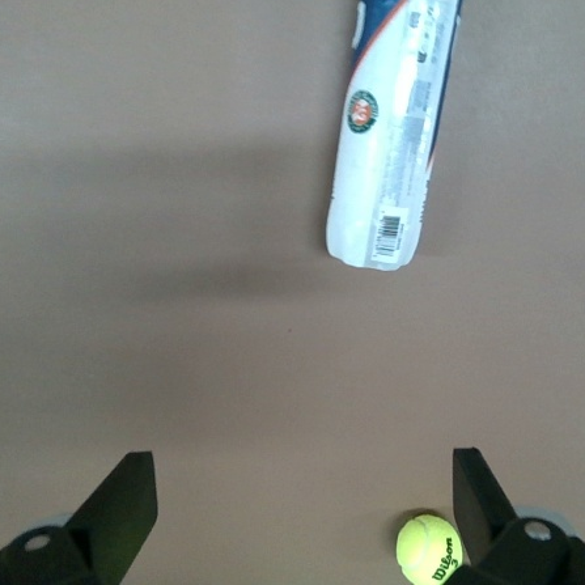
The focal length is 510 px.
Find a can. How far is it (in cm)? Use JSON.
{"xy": [408, 8], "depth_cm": 33.2}
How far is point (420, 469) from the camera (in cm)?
52.7
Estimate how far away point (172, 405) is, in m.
0.506
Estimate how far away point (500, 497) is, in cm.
11.9
